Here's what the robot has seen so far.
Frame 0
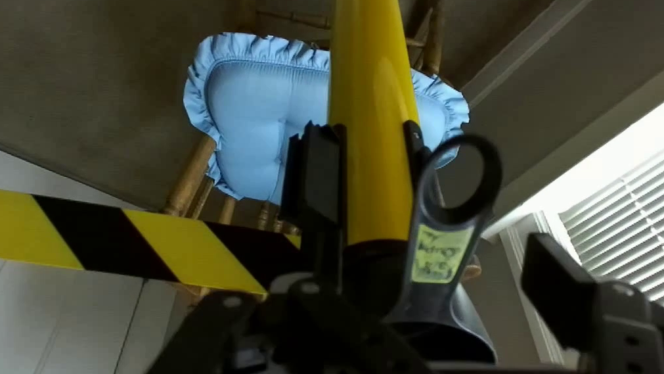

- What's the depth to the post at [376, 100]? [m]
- 0.298 metres.
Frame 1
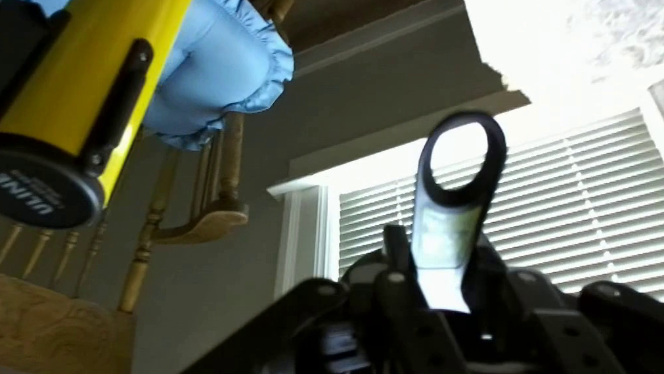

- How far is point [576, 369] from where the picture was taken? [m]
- The camera is 0.084 metres from point [576, 369].
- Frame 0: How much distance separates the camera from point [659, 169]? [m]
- Around 0.812 metres.
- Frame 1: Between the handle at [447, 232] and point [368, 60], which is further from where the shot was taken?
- The more distant is point [368, 60].
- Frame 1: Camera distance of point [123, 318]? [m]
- Roughly 0.978 metres from the viewpoint.
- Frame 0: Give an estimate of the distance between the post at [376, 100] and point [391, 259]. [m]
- Approximately 0.121 metres.
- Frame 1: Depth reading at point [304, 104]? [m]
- The camera is 1.248 metres from point [304, 104].
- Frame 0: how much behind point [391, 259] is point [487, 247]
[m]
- Point [487, 247] is farther by 0.799 metres.
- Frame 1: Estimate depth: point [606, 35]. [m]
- Close to 0.685 metres.
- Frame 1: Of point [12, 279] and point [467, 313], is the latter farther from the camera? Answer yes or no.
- No.
